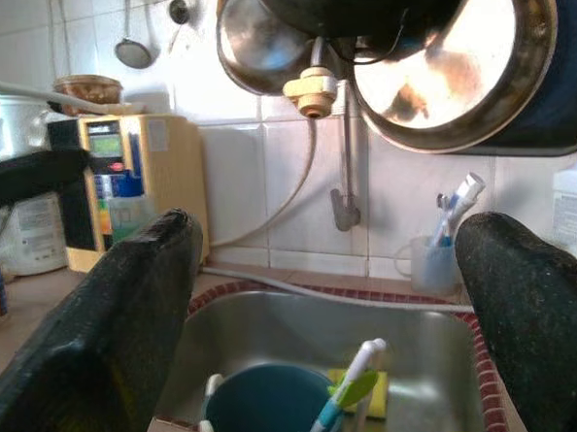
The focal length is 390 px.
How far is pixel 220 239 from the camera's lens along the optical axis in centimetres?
78.7

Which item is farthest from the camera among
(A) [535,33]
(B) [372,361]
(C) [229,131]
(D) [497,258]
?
(C) [229,131]

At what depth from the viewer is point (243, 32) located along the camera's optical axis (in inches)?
21.81

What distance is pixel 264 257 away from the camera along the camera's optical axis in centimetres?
75.7

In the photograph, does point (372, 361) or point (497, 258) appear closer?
point (497, 258)

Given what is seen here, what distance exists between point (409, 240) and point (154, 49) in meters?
0.607

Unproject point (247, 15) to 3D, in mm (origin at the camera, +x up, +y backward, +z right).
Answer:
(283, -545, -58)

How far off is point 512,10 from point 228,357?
635mm

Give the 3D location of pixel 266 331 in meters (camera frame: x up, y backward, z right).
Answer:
(-0.197, -0.671, -0.037)

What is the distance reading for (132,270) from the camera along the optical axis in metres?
0.067

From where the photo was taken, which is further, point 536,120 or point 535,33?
point 536,120

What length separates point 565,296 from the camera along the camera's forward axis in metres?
0.063

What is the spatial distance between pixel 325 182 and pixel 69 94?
1.570 feet

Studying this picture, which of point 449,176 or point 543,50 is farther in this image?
point 449,176

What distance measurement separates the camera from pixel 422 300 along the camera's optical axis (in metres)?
0.582

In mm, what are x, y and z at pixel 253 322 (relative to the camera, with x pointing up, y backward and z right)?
(-182, -670, -61)

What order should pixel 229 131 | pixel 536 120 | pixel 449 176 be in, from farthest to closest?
pixel 229 131 → pixel 449 176 → pixel 536 120

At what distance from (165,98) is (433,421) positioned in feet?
2.382

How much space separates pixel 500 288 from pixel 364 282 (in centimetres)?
59.5

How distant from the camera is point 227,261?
0.789m

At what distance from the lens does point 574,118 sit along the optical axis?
49.0 centimetres

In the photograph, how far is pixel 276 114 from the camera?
69.8 centimetres

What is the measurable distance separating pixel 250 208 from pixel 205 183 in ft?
0.349
